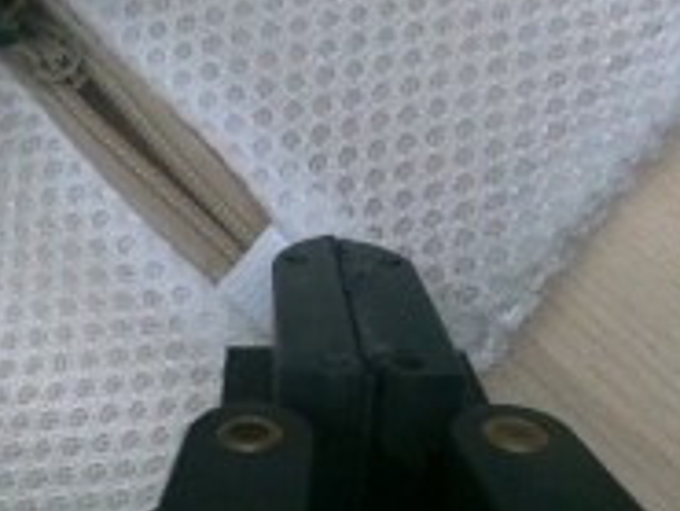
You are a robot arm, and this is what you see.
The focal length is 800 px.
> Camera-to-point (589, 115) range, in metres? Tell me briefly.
Somewhere near 0.116 m.
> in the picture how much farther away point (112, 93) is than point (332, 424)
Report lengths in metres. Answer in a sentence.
Depth difference is 0.046 m.
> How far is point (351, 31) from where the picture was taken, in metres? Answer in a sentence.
I'd estimate 0.118 m.
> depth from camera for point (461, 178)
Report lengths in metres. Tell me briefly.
0.114 m or so.
